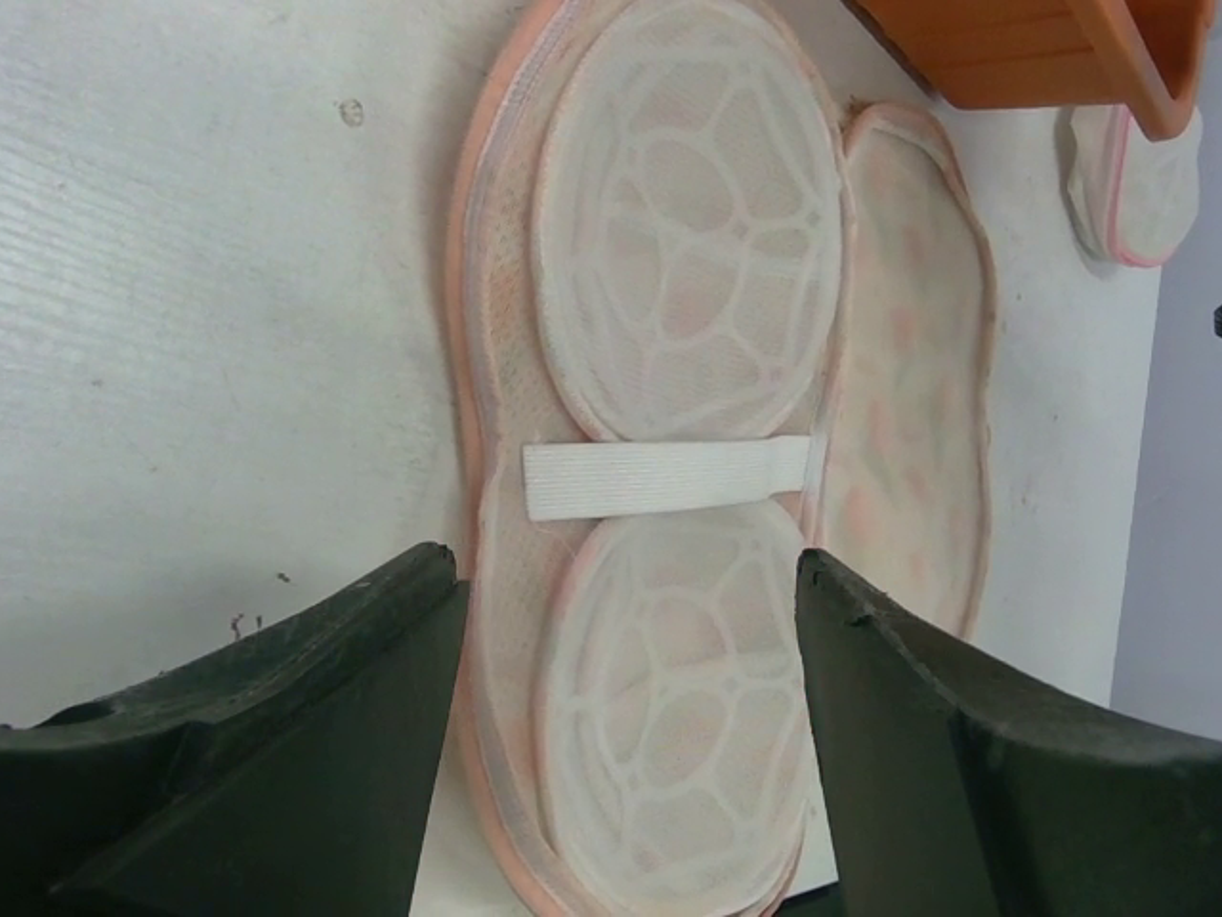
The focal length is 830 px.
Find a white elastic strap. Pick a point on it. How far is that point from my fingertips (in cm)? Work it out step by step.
Where the fingertips would meet: at (623, 563), depth ≈ 14.9 cm
White elastic strap: at (592, 478), depth ≈ 25.3 cm
Forward = object depth - fingertip depth = 25.3 - 14.9 = 10.4 cm
Right of the fingertips ≈ -1.3 cm
Down from the fingertips ≈ -1.4 cm
Straight-line distance = √(forward² + right² + down²) = √(10.4² + (-1.3)² + (-1.4)²) = 10.6 cm
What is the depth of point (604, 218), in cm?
26.1
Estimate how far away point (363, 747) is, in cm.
10.0
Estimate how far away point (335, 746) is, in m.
0.091
